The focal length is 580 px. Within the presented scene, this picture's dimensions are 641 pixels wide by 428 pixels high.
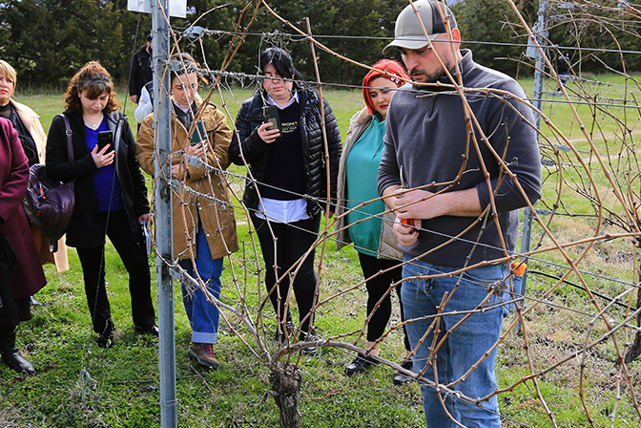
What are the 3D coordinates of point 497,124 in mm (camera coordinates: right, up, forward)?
(583, 294, 1948)

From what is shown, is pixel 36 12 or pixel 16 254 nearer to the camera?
pixel 16 254

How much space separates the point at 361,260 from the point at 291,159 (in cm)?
73

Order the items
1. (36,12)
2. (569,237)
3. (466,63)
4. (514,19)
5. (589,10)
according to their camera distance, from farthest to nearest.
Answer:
(36,12) → (514,19) → (569,237) → (589,10) → (466,63)

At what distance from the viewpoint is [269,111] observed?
3.31 m

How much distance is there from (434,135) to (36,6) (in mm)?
20858

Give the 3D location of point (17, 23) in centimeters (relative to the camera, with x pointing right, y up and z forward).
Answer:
(-1018, 640, 1904)

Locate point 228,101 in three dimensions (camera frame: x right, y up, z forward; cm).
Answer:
(-132, 160, 824)

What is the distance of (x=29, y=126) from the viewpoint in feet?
12.2

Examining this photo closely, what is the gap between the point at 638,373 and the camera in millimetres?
3540

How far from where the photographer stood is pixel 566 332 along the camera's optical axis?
13.2 ft

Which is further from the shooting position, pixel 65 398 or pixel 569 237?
pixel 569 237

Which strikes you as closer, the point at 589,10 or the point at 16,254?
the point at 16,254

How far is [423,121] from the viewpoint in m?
2.11

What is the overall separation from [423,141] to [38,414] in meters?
2.37

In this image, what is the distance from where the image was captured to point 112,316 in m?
4.04

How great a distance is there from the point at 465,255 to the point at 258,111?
178 centimetres

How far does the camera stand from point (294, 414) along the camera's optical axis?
6.16ft

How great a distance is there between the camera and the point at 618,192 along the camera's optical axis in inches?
50.6

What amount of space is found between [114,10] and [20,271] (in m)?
19.6

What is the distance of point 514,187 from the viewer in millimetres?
1899

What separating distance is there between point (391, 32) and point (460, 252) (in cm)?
2325

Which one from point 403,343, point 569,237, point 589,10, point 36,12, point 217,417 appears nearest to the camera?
point 217,417
